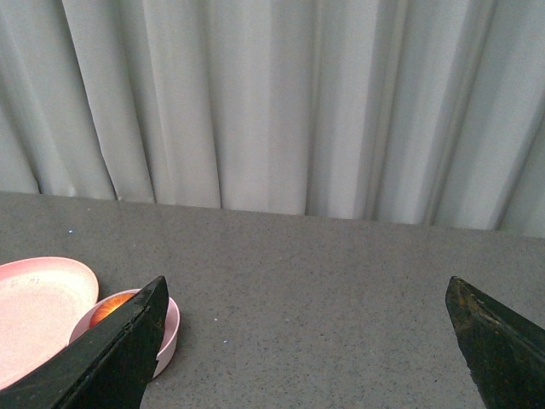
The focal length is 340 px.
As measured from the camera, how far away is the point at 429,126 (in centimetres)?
57.6

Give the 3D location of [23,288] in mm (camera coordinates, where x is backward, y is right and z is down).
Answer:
(-498, -370, 118)

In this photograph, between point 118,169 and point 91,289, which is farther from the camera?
point 118,169

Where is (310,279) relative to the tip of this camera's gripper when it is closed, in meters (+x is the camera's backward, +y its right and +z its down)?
(-0.416, 0.049, 0.086)

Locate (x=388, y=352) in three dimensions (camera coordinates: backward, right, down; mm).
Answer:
(-409, 140, 174)

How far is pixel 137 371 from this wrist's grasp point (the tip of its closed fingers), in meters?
0.05

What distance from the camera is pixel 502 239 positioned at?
60.1 centimetres

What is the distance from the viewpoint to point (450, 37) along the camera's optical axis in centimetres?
50.3

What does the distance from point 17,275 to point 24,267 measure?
0.048ft

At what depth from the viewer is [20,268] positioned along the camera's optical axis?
510 mm

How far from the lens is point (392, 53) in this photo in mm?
545

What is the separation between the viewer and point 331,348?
415 mm

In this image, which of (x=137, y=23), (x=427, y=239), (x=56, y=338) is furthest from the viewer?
(x=427, y=239)

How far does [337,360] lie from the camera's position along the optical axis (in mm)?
402

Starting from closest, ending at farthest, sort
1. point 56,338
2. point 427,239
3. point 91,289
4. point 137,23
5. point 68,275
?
point 56,338
point 91,289
point 68,275
point 137,23
point 427,239

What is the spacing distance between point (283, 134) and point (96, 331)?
551mm

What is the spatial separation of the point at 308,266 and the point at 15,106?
0.64 meters

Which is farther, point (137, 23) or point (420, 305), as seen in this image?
point (137, 23)

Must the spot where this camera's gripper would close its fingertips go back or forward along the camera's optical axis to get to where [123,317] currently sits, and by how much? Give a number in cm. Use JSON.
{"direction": "back", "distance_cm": 2.1}

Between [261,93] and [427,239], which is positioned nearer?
[261,93]

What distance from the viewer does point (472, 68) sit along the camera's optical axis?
0.55 metres

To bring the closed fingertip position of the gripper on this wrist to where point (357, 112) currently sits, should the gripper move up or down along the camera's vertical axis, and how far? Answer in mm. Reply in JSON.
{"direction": "up", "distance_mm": 186}

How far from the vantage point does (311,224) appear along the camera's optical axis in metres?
0.64

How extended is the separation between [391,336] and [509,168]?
1.280 feet

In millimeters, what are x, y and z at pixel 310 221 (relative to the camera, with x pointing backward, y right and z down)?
(-651, 72, 26)

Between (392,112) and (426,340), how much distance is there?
385 millimetres

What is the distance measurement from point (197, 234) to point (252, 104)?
0.822 ft
